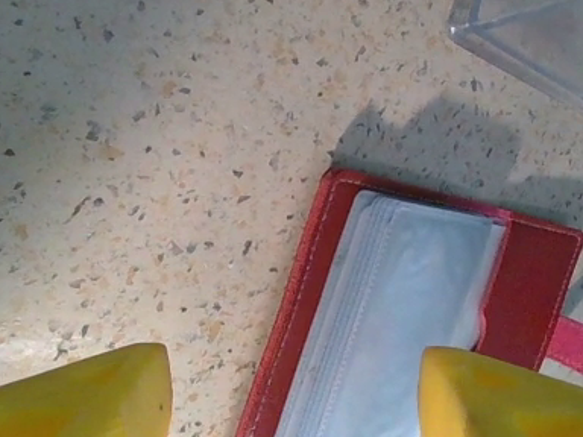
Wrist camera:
Prompt: Depth of the spot at column 210, row 231 from the viewer?
Response: The spot at column 210, row 231 sits about 15.3 cm away.

Prompt: Please report the distance between the lens and the spot at column 260, row 214.
Response: 16.1 cm or so.

Prompt: What distance separates the spot at column 354, row 270 from the camera?
Response: Roughly 17.5 cm.

Prompt: How far is the spot at column 260, row 214 away from the spot at column 354, row 270?
Response: It's about 3.4 cm.

